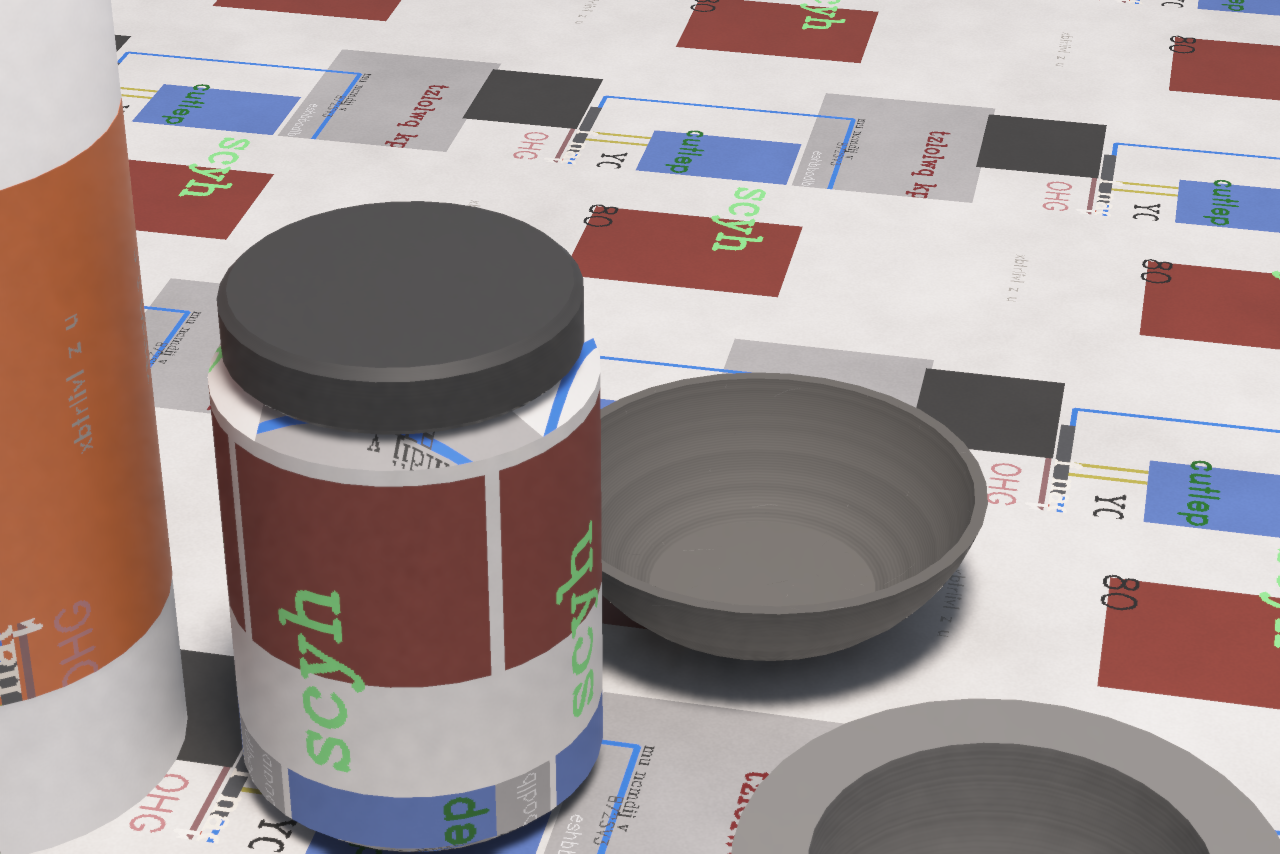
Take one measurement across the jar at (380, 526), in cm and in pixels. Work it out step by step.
Actual span ≈ 7.8 cm
Edges: (222, 527), (600, 525)
Span in pixels = sqrt((600 - 222)^2 + (527 - 525)^2) = 378 px
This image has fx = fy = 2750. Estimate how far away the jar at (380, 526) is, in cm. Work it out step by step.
Depth = focal length * actual span / span in pixels = 2750 * 7.8 / 378 = 56.7 cm
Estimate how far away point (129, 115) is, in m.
0.90
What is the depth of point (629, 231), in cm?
83.2
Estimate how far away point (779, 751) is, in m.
0.62
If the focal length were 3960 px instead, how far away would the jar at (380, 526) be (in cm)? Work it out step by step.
Depth = focal length * actual span / span in pixels = 3960 * 7.8 / 378 = 81.7 cm
